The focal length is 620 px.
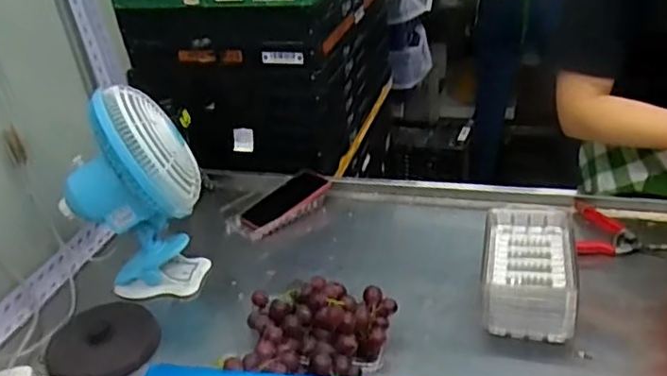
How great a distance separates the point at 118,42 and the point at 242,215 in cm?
37.3

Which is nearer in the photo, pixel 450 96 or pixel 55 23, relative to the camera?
pixel 55 23

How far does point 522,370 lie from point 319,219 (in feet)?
1.46

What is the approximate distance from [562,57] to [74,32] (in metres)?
0.78

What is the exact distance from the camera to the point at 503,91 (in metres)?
2.36

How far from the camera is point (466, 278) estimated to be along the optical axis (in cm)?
92.2

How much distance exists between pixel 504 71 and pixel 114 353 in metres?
1.88

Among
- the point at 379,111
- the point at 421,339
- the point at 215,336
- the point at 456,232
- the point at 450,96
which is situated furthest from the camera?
the point at 450,96

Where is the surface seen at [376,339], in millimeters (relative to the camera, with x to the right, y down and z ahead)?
(54, 190, 785)

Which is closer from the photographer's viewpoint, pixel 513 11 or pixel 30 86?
pixel 30 86

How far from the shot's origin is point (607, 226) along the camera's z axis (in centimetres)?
98.9

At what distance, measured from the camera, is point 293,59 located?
3.580 ft

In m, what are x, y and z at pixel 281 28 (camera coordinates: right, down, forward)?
(-0.090, -0.274, 1.068)

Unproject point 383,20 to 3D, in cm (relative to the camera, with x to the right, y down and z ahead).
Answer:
(11.6, -39.4, 145.9)

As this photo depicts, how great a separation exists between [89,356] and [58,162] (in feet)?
1.12

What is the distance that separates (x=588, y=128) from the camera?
969 mm

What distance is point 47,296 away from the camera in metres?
0.95

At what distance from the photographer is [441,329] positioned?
0.84 m

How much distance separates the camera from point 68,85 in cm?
99.4

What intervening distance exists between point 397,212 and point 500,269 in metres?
0.29

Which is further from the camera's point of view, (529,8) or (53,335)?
(529,8)

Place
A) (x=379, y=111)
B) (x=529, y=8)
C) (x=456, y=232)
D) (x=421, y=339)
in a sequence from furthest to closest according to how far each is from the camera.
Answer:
(x=529, y=8) → (x=379, y=111) → (x=456, y=232) → (x=421, y=339)

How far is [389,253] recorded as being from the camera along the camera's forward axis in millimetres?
1008
